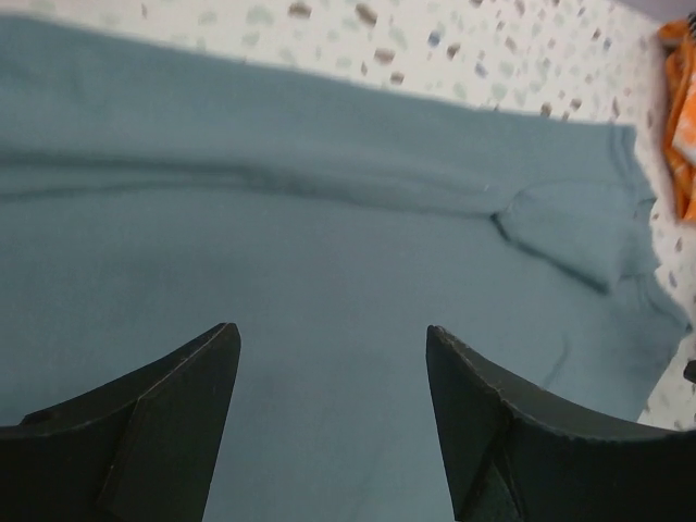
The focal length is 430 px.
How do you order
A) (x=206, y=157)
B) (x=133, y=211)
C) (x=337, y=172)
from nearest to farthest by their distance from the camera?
1. (x=133, y=211)
2. (x=206, y=157)
3. (x=337, y=172)

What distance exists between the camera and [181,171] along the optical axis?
0.845ft

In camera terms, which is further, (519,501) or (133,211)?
(133,211)

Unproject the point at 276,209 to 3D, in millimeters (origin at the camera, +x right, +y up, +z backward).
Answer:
(-52, 37, -282)

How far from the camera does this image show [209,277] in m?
0.254

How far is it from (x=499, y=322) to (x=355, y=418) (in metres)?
0.152

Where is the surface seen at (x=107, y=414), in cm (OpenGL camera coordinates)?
(-4.3, -2.6, -7.3)

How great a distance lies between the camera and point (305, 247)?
287 millimetres

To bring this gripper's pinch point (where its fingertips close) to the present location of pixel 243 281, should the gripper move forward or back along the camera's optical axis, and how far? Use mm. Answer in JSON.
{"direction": "forward", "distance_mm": 115}

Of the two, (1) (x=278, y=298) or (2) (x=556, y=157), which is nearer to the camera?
(1) (x=278, y=298)

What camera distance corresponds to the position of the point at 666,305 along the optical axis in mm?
483

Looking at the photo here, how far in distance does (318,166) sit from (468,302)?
0.526 ft

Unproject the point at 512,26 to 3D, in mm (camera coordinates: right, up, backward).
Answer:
(167, 252, -444)

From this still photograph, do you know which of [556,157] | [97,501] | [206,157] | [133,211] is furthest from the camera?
[556,157]

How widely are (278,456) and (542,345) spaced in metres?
0.245

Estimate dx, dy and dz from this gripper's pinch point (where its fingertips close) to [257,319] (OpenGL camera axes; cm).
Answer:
(-5.3, -1.0, -11.5)

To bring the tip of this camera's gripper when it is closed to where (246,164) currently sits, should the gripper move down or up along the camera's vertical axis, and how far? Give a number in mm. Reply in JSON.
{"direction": "up", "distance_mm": 90}

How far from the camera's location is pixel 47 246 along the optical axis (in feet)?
0.720

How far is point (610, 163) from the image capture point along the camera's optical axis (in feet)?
1.580

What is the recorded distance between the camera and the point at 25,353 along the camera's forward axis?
208mm

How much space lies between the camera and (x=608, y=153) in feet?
1.585

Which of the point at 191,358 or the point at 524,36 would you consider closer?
the point at 191,358

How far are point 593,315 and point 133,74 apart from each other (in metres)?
0.438

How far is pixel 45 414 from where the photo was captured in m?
0.074

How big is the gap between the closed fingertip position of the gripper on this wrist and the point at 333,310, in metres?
0.140

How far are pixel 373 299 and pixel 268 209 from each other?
96mm

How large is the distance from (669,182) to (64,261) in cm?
65.1
